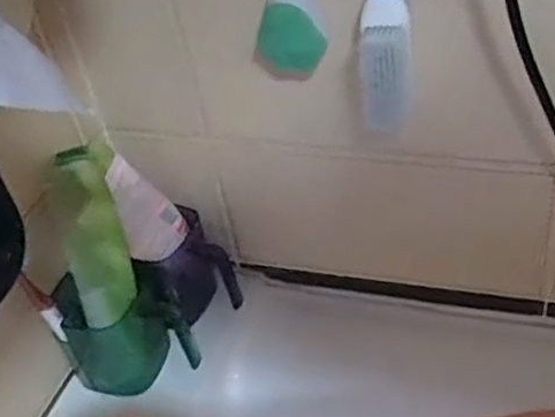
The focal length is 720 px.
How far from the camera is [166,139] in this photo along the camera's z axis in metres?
0.659

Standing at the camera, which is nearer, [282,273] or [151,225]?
[151,225]

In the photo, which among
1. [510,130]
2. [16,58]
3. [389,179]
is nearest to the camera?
[16,58]

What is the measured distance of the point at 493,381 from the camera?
0.647 m

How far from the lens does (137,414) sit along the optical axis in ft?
2.098

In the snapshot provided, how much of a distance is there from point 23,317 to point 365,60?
353 mm

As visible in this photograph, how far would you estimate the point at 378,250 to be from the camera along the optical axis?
0.669 metres

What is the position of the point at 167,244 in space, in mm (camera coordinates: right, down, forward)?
(-95, 32, 652)

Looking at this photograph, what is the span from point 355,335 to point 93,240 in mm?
261

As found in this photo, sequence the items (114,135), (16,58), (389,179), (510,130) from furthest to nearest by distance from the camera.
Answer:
1. (114,135)
2. (389,179)
3. (510,130)
4. (16,58)

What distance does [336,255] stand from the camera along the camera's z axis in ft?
2.263

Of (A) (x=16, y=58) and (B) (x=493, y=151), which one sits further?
(B) (x=493, y=151)

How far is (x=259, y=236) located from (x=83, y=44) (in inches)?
9.20

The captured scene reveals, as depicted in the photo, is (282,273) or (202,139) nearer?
(202,139)

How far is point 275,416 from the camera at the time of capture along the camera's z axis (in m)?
0.661

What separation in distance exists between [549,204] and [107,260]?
358mm

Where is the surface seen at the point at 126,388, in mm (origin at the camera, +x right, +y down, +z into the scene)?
(-129, 156, 645)

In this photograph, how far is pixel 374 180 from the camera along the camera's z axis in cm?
61.2

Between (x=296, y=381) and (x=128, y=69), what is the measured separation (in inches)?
12.34

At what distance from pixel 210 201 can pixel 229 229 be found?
0.122ft

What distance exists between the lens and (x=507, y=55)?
0.498m

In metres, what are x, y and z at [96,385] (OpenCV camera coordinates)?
(-0.157, 0.155, 0.657)

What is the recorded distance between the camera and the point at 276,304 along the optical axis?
0.713m
